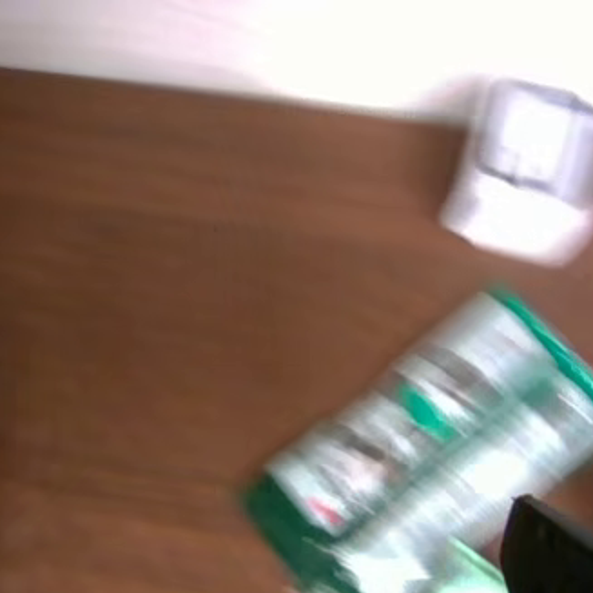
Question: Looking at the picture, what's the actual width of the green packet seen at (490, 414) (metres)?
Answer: Somewhere near 0.137m.

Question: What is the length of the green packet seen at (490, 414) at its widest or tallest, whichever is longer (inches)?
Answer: It comes to about 11.5in.

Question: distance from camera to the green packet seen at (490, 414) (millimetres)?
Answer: Depth: 461mm.

